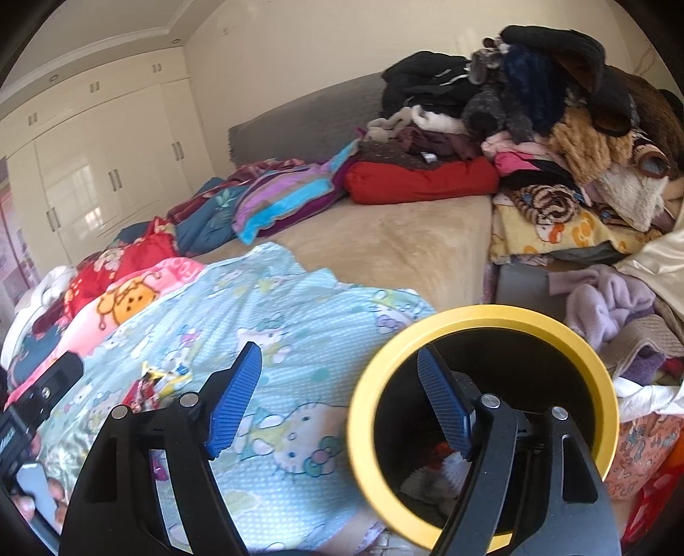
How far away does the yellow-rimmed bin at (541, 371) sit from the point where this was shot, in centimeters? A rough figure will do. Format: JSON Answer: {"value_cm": 23}
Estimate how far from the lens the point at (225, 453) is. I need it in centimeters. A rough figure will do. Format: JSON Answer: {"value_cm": 22}
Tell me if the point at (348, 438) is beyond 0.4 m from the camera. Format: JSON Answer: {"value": false}
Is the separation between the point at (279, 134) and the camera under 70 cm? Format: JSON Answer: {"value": false}
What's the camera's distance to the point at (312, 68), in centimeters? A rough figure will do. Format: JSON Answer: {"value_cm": 144}
